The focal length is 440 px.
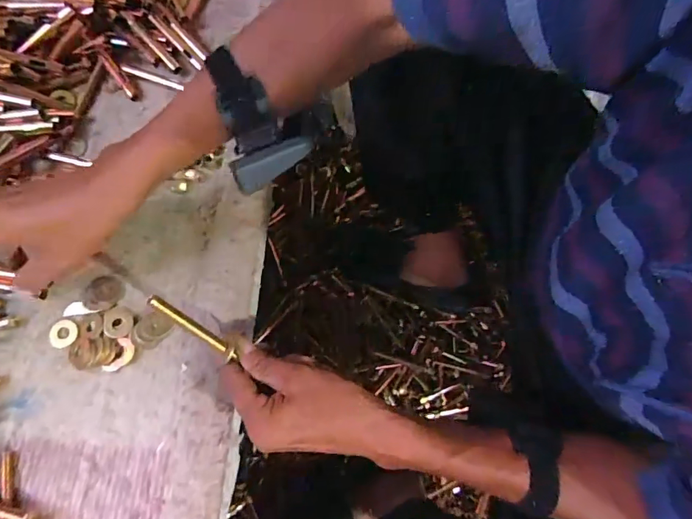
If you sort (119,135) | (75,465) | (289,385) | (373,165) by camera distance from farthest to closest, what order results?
(373,165)
(119,135)
(75,465)
(289,385)

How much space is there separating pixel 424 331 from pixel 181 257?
1.523 ft

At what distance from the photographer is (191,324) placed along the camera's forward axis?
324 mm

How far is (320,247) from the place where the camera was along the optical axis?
0.821 meters

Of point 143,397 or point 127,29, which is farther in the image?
point 127,29

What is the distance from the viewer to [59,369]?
1.257 ft

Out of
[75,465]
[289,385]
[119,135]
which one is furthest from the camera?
[119,135]

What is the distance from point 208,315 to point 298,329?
343 millimetres

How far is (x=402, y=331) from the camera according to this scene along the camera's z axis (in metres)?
0.749

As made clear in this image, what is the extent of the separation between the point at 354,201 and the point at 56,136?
1.651 ft

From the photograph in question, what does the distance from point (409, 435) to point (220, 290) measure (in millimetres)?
203

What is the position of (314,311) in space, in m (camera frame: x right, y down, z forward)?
(-0.052, 0.087, 0.740)

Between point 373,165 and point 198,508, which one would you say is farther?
point 373,165

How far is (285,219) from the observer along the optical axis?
815 millimetres

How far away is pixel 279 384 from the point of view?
33.1cm

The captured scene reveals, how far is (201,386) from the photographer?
1.238 ft

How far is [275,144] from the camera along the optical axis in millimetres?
349

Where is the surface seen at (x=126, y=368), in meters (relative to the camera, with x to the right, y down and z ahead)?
(-0.189, 0.094, 0.382)

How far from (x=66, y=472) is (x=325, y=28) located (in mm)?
394

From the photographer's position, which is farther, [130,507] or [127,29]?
[127,29]

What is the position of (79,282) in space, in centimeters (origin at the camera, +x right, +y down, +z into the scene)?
(-24.3, 2.1, 40.4)

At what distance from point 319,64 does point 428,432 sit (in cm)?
27.1

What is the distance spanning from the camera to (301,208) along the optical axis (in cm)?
82.6
